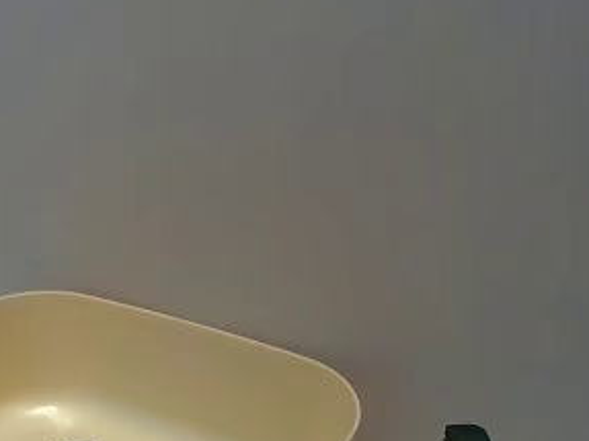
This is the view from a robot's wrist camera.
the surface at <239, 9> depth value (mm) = 380
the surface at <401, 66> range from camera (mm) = 359
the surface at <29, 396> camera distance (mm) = 488
